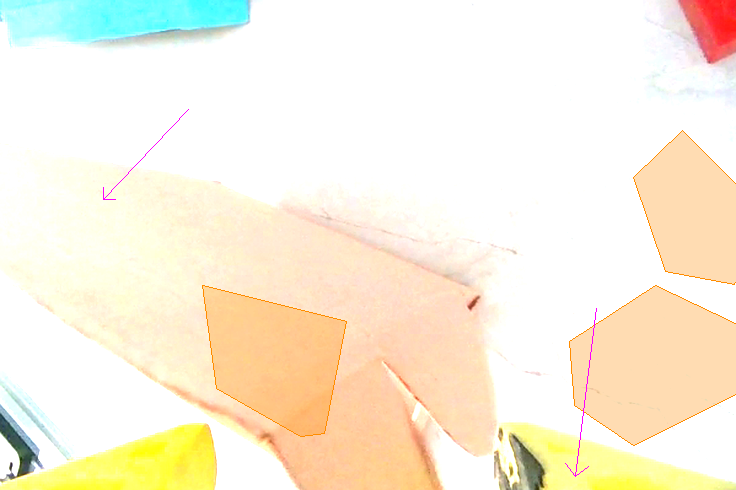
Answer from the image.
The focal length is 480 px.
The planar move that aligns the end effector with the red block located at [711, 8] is 120 millimetres right and 79 millimetres up.
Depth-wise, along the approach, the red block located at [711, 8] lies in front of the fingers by 115 millimetres.
